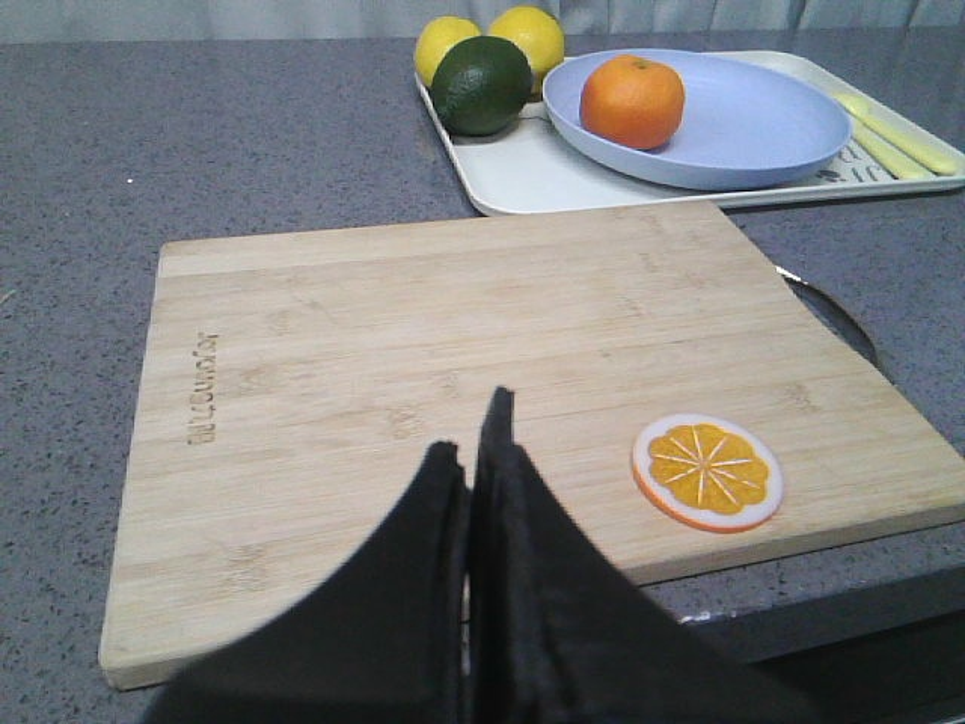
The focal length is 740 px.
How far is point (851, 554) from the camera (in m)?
0.288
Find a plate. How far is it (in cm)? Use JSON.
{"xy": [759, 128], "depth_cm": 60.4}
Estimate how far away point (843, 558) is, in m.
0.286
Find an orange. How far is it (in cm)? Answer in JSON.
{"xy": [631, 101], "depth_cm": 50.4}
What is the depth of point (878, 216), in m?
0.499
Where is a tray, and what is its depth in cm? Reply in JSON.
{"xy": [523, 169], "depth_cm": 52.6}
